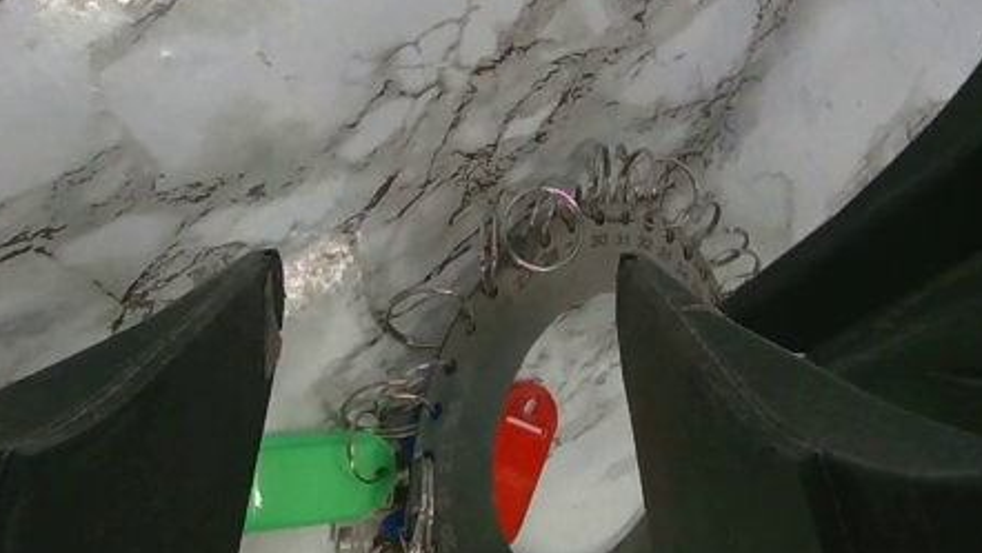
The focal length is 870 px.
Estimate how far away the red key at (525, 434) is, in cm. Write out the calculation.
Real size ≈ 4.0 cm
Endpoints: (501, 526), (539, 385)
Size in pixels = sqrt((539 - 501)^2 + (526 - 385)^2) = 146 px
Depth = focal length * real size / size in pixels = 870 * 4.0 / 146 = 23.8 cm
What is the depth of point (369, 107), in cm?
22.0
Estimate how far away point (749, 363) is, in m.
0.094
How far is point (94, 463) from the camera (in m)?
0.079
